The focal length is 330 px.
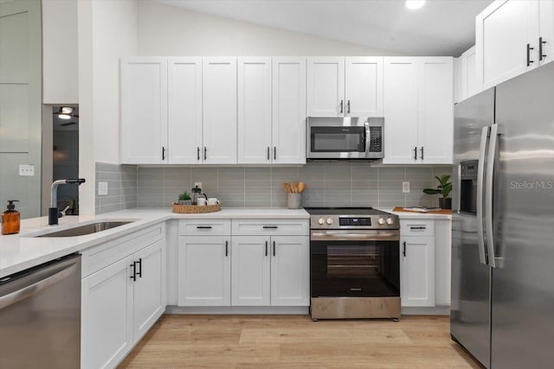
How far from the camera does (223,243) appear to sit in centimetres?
290

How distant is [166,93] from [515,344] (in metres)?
3.24

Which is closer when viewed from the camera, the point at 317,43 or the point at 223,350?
the point at 223,350

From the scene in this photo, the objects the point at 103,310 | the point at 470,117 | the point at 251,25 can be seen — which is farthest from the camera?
the point at 251,25

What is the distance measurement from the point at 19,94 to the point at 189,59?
62.6 inches

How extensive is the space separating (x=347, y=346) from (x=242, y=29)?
3.20m

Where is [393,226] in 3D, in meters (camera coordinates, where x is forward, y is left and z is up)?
(2.85, -1.02, -0.37)

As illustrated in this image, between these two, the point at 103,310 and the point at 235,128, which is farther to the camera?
the point at 235,128

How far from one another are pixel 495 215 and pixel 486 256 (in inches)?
10.0

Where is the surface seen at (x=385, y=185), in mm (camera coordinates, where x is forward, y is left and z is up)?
(3580, -1190, -9)

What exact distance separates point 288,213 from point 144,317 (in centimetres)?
144

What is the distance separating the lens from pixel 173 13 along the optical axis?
3504 millimetres

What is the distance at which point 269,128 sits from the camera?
3172mm

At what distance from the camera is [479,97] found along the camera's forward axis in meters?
2.09

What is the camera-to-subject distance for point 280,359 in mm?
2248

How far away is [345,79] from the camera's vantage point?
3.17 meters

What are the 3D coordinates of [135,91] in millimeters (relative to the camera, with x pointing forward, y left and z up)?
(3145, 1362, 900)

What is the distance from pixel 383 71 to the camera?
10.4ft

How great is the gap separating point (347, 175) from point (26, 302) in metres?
2.95

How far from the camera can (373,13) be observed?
2.90m

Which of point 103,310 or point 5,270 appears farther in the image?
point 103,310

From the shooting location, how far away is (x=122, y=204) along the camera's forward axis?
3227mm

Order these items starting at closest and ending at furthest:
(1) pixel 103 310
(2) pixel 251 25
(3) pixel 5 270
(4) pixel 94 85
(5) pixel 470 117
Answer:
1. (3) pixel 5 270
2. (1) pixel 103 310
3. (5) pixel 470 117
4. (4) pixel 94 85
5. (2) pixel 251 25
